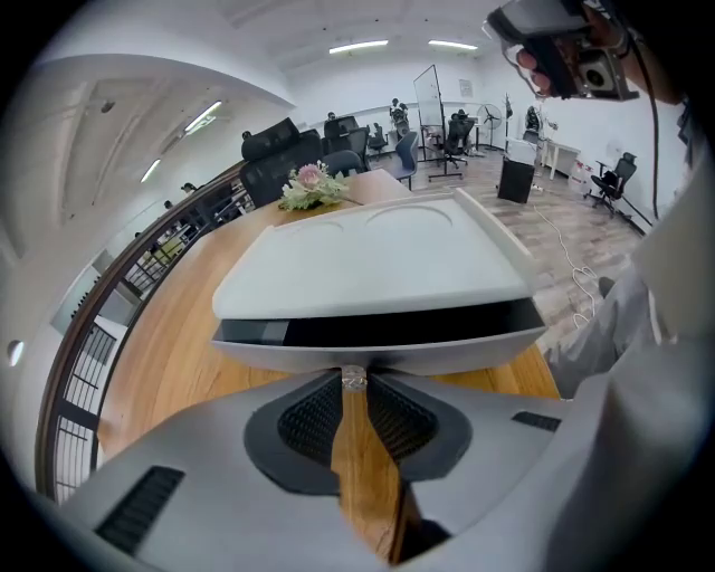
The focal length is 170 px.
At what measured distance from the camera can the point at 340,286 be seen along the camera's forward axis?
106 millimetres

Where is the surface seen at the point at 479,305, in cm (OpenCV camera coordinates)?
(7.0, 1.2, 8.3)

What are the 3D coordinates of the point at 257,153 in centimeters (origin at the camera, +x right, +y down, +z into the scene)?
(-52.2, -69.4, 67.4)

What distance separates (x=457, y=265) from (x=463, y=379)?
10.5 centimetres

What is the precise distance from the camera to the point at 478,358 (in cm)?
8.2

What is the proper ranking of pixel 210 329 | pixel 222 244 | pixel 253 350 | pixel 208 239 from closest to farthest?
1. pixel 253 350
2. pixel 210 329
3. pixel 222 244
4. pixel 208 239

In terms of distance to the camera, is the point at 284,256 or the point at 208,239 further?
the point at 208,239

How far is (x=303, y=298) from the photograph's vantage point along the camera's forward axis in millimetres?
107

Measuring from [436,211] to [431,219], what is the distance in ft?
0.056

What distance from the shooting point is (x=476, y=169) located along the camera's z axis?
7.533 feet

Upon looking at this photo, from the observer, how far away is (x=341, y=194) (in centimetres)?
39.9

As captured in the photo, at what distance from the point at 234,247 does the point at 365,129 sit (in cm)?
163.9

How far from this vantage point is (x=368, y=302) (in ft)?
0.307

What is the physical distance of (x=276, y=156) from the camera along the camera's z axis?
2.299 ft

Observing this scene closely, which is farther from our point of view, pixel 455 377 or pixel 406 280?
pixel 455 377

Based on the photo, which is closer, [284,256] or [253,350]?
[253,350]

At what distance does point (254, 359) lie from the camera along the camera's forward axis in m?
0.115

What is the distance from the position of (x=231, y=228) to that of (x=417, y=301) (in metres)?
0.753

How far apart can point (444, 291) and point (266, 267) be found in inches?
5.63

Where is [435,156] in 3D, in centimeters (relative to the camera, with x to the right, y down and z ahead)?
(152.0, -248.6, 261.4)

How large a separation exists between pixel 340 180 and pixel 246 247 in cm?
29.9

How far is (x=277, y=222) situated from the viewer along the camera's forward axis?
1.405ft

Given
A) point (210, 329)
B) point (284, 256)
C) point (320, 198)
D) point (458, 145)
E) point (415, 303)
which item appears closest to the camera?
point (415, 303)
